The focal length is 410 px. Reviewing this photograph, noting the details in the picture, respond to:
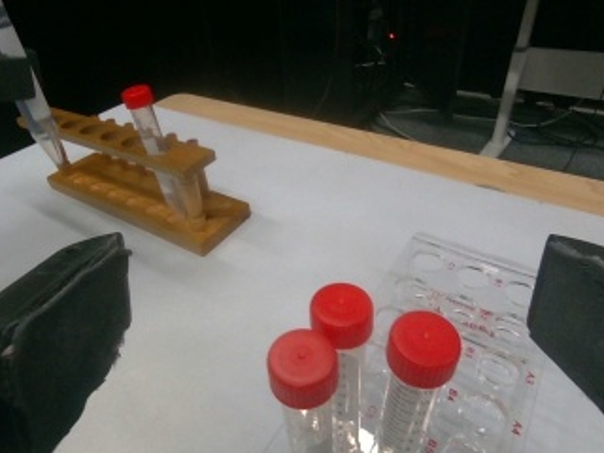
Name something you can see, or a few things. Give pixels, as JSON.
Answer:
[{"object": "clear rack", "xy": [474, 284]}]

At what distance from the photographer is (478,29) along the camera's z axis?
6.322 ft

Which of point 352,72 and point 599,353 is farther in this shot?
point 352,72

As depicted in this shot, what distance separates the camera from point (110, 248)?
7.7 cm

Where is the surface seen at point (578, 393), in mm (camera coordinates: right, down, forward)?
(157, 95, 238)

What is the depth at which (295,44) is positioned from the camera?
152.9 centimetres

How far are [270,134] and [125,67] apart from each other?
1118 mm

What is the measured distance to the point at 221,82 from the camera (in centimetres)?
166.5

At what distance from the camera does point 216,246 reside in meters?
0.358

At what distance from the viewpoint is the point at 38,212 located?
1.372 feet

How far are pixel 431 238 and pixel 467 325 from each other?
60 millimetres

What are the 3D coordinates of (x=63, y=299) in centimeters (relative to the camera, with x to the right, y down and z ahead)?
(-3.7, 1.1, 6.3)

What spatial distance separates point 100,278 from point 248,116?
58.2cm

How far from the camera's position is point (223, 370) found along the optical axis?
0.854 ft

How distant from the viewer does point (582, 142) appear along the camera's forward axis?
1.664 metres

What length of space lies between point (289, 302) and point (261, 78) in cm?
152.6

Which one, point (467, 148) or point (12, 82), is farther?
point (467, 148)

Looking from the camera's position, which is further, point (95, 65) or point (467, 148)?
point (467, 148)
